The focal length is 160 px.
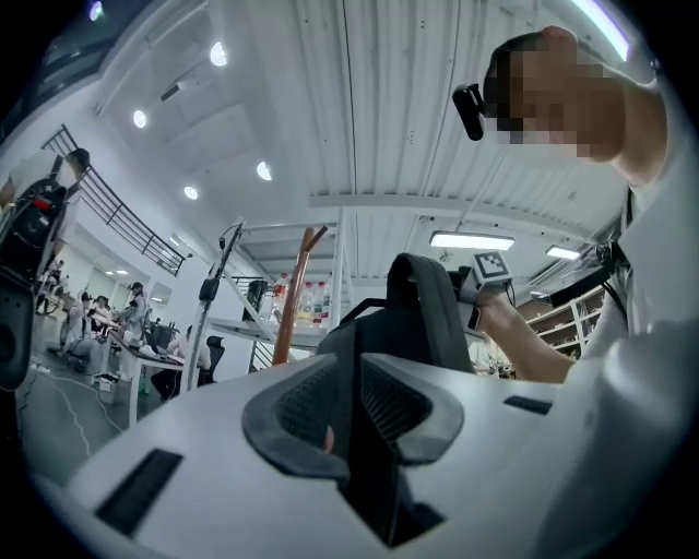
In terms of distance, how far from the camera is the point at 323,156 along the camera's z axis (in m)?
1.287

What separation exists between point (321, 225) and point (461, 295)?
65.5cm

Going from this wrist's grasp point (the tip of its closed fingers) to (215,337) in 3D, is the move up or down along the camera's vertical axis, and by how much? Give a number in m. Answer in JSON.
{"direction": "down", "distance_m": 0.958}

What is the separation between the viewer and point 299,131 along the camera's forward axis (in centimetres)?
106.2

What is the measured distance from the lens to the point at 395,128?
3.379ft

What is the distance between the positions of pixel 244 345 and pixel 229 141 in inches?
156.95

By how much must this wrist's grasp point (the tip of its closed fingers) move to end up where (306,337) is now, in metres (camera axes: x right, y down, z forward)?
(-0.173, 0.184, 0.497)

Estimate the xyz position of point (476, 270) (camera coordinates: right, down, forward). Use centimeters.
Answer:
(21.9, -1.2, 24.1)

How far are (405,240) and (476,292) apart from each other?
7.429 ft

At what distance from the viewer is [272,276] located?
45.52 inches

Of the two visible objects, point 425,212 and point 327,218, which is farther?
point 327,218

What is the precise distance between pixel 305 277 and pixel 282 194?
0.902m

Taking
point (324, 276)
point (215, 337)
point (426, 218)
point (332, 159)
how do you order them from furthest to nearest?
point (215, 337), point (426, 218), point (332, 159), point (324, 276)

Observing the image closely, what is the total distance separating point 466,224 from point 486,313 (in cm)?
225.8

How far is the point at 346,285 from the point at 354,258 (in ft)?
5.596

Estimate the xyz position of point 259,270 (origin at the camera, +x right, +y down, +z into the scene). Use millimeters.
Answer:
(-593, -45, 1014)

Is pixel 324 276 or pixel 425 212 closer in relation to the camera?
pixel 324 276

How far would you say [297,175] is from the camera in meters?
1.288

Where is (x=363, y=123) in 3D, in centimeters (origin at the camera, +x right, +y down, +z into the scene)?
(11.2, -121.0, 102.0)

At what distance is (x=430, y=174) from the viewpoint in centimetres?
137.1

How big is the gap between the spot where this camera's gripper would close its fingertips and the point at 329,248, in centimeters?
75.4

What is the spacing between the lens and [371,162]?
1.331 meters

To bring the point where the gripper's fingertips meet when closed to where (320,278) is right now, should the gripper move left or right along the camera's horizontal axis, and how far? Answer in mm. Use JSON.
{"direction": "left", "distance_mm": 208}

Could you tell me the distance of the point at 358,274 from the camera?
339.5 centimetres

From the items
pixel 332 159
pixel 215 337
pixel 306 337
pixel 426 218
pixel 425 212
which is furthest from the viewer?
pixel 215 337

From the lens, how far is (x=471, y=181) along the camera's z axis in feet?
4.452

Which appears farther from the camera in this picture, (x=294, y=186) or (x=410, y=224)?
(x=410, y=224)
